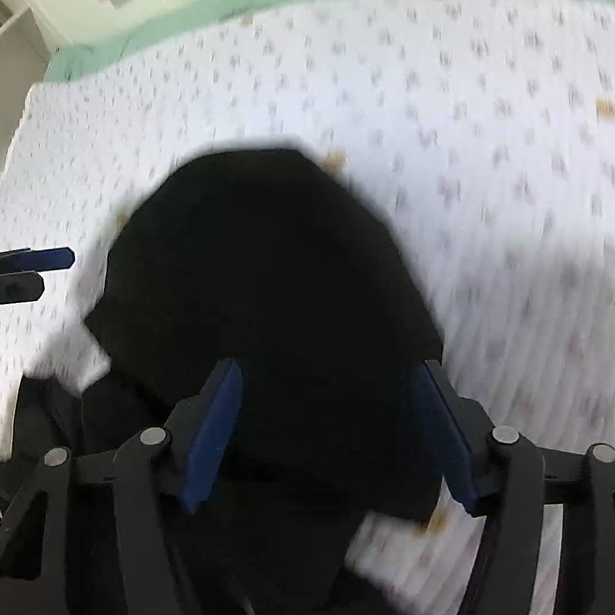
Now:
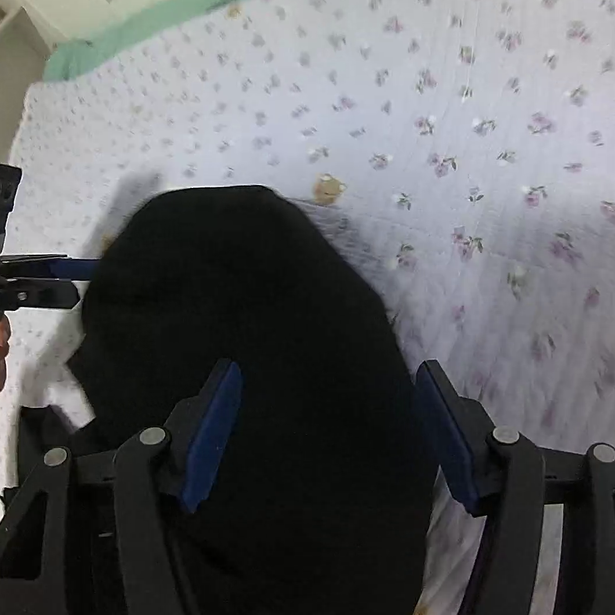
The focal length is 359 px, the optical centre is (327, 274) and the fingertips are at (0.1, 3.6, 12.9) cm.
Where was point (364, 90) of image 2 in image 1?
[361, 90]
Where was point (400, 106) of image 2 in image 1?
[391, 103]
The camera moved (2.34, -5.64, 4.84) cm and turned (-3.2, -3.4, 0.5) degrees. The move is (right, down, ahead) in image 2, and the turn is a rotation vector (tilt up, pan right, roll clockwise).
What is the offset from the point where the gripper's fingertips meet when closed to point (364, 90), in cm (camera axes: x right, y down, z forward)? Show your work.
Match in image 1: (361, 90)
Lens distortion: too large to triangulate
Estimated depth ≈ 29.9 cm
Right of the camera ≈ 3.4 cm
Down from the camera ≈ -16.9 cm
From the fingertips = (right, down, depth) − fingertips = (3.4, -16.9, 29.9) − (0.1, 3.6, 12.9) = (3.3, -20.5, 17.0) cm
Between the fingers? no
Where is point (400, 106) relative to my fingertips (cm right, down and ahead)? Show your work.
Match in image 1: (391, 103)
Lens distortion: too large to triangulate
Estimated depth ≈ 27.6 cm
Right of the camera ≈ 6.1 cm
Down from the camera ≈ -14.2 cm
From the fingertips = (right, down, depth) − fingertips = (6.1, -14.2, 27.6) − (0.1, 3.6, 12.9) = (6.0, -17.8, 14.7) cm
Between the fingers? no
